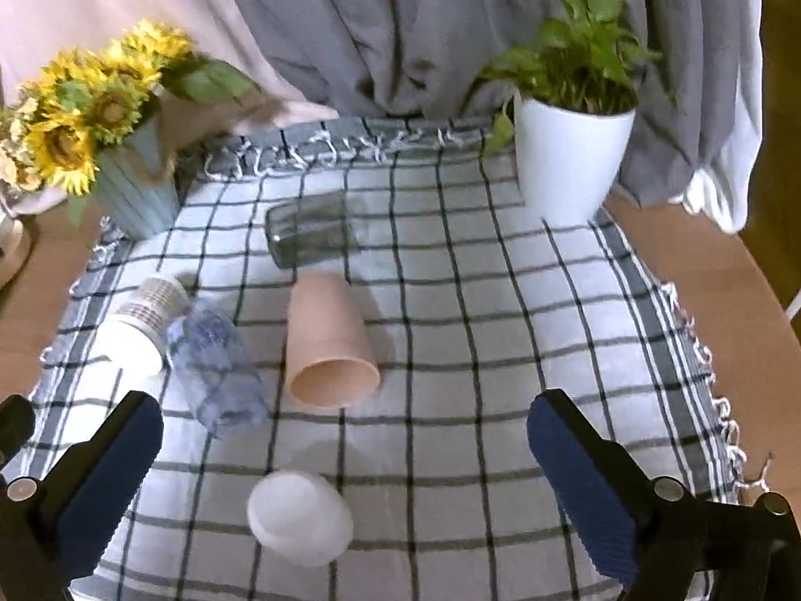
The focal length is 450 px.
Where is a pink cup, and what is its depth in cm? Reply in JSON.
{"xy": [327, 344], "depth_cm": 33.9}
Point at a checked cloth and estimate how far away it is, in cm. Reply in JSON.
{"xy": [446, 347], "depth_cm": 39.8}
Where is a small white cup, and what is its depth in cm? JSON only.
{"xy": [301, 514], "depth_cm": 25.7}
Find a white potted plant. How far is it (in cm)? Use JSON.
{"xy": [574, 144], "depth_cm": 39.7}
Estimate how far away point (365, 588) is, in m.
0.260
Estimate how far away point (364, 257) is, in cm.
49.5
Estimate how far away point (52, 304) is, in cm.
52.5
